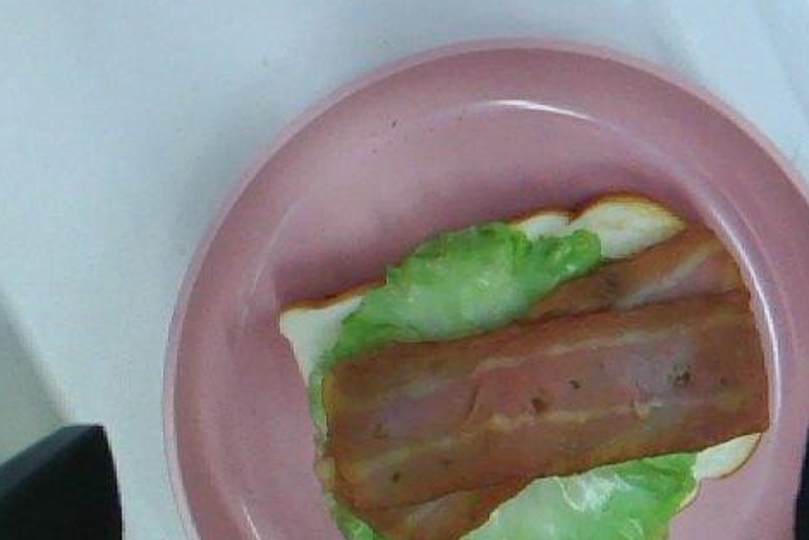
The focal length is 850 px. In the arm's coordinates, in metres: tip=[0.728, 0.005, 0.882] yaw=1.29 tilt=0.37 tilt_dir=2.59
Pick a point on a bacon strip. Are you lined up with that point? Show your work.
Bacon strip: pixel (555, 396)
Where the gripper would land: (405, 363)
Error right in the image: about 0.043 m
Error up in the image: about -0.008 m
Image right, in the arm's axes = (cos(yaw), sin(yaw)) = (cos(1.29), sin(1.29)) = (0.277, 0.961)
Image up, in the arm's axes = (-sin(yaw), cos(yaw)) = (-0.961, 0.277)
Move = error right * image right + error up * image up = 0.043 * (0.277, 0.961) + (-0.008) * (-0.961, 0.277) = (0.020, 0.039) m
New position = tip + move = (0.728, 0.005) + (0.020, 0.039) = (0.748, 0.044) m
Distance to move = sqrt(0.020^2 + 0.039^2) = 0.044 m
Lined up (within 0.02 m)? 0.044 >= 0.02, so no
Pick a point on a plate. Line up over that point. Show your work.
Plate: pixel (483, 131)
Where the gripper would land: (405, 363)
Error right in the image: about 0.026 m
Error up in the image: about 0.070 m
Image right, in the arm's axes = (cos(yaw), sin(yaw)) = (cos(1.29), sin(1.29)) = (0.277, 0.961)
Image up, in the arm's axes = (-sin(yaw), cos(yaw)) = (-0.961, 0.277)
Move = error right * image right + error up * image up = 0.026 * (0.277, 0.961) + 0.070 * (-0.961, 0.277) = (-0.060, 0.044) m
New position = tip + move = (0.728, 0.005) + (-0.060, 0.044) = (0.668, 0.049) m
Distance to move = sqrt((-0.060)^2 + 0.044^2) = 0.074 m
Lined up before moving (within 0.02 m)? 0.074 >= 0.02, so no
